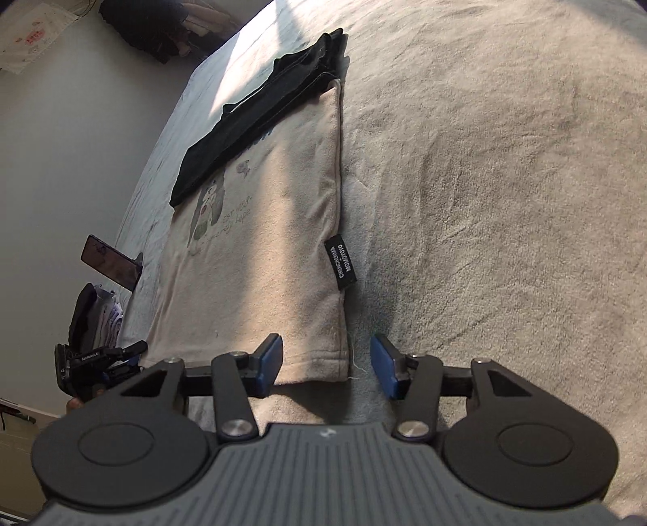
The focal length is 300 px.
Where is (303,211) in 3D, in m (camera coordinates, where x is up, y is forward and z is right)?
(0.044, 0.228, -0.016)

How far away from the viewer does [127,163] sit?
168.6 centimetres

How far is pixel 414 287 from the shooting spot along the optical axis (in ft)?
0.495

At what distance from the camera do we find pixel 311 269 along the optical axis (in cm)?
20.1

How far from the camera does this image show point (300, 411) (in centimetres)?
17.4

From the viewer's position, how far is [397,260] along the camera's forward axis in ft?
0.534

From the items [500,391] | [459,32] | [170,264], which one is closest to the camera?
[500,391]

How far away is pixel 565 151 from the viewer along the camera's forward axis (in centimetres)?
10.8

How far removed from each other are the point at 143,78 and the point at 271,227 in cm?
260.9

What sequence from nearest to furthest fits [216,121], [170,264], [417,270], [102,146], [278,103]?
[417,270] < [278,103] < [170,264] < [216,121] < [102,146]

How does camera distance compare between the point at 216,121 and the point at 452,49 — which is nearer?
the point at 452,49

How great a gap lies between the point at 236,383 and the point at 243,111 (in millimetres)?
460

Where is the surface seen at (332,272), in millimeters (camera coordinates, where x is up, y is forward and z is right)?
(-2, 187, 4)

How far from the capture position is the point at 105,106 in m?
1.541

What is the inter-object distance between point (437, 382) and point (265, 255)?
7.76 inches

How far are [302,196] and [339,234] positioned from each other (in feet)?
0.190

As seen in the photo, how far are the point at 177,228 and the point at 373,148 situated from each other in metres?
0.388

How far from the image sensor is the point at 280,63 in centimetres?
39.0

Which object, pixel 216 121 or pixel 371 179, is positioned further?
pixel 216 121

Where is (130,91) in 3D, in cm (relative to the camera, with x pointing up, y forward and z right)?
(140.3, 169.6, -154.4)

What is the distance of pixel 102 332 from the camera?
0.584 m

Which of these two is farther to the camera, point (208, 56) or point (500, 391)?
point (208, 56)
